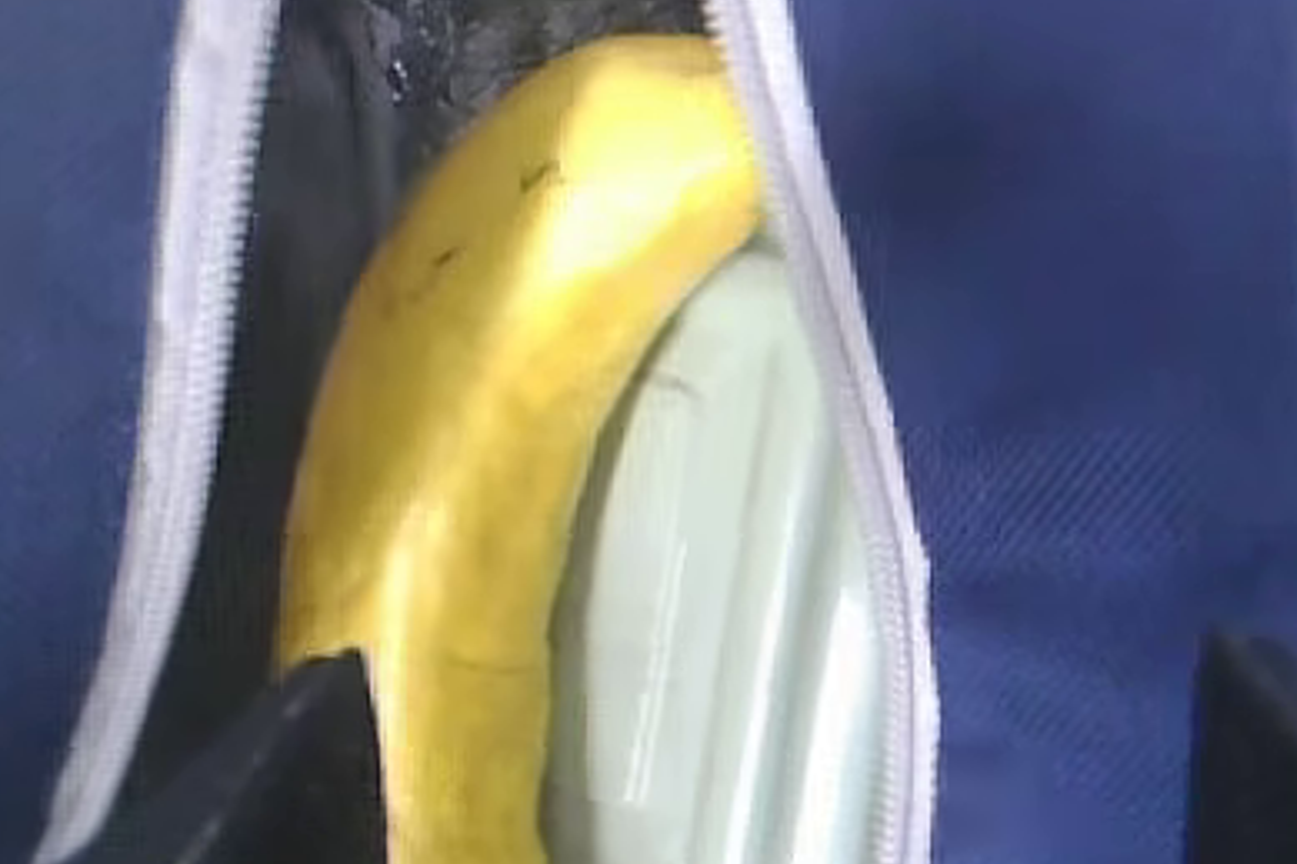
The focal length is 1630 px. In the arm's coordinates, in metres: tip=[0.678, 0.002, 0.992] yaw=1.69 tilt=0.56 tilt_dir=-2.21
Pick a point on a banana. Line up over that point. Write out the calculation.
Banana: at (525, 281)
Spot straight below the gripper: (925, 672)
Error right in the image ≈ -0.076 m
Error up in the image ≈ 0.039 m
Image right, in the arm's axes = (cos(yaw), sin(yaw)) = (cos(1.69), sin(1.69)) = (-0.119, 0.993)
Image up, in the arm's axes = (-sin(yaw), cos(yaw)) = (-0.993, -0.119)
Move = error right × image right + error up × image up = -0.076 × (-0.119, 0.993) + 0.039 × (-0.993, -0.119) = (-0.030, -0.080) m
Goal = tip + move = (0.678, 0.002) + (-0.030, -0.080) = (0.648, -0.078) m
Distance to move = √((-0.030)² + (-0.080)²) = 0.085 m
Lined up already (within 0.02 m)? 0.085 ≥ 0.02, so no
